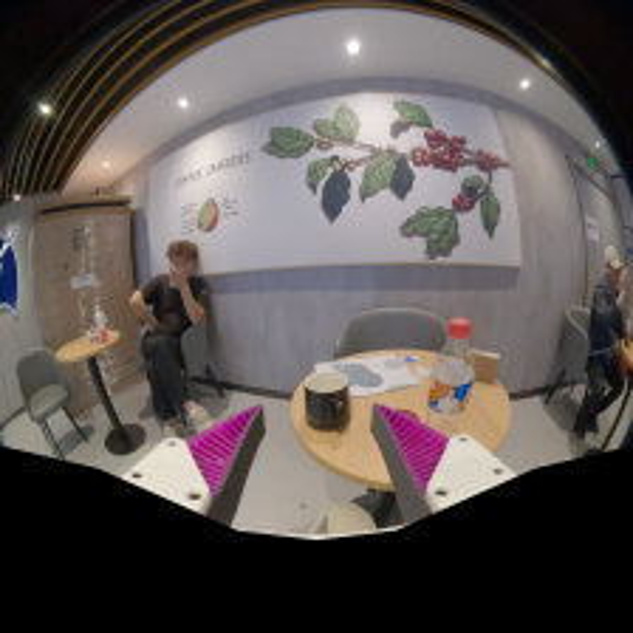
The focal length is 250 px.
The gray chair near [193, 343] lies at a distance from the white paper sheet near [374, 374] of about 133 cm.
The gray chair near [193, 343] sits 154 cm from the camera.
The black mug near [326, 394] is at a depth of 44 cm.
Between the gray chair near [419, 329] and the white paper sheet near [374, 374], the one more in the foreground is the white paper sheet.
